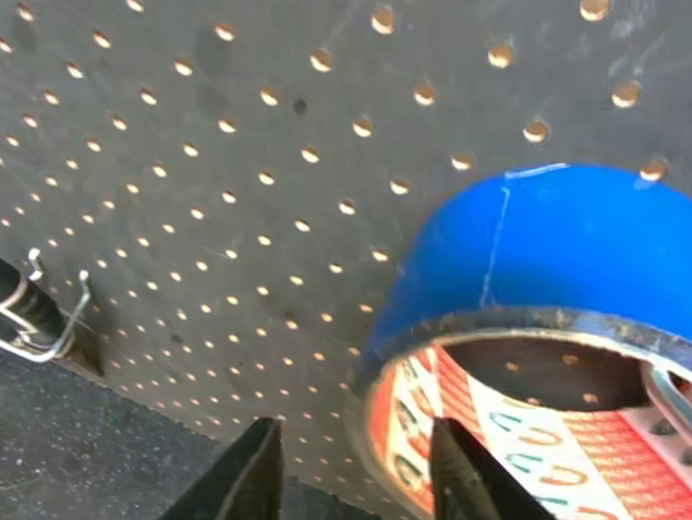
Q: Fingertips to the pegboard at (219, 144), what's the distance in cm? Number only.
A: 9.5
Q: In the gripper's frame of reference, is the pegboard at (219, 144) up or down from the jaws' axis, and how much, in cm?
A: up: 3.8
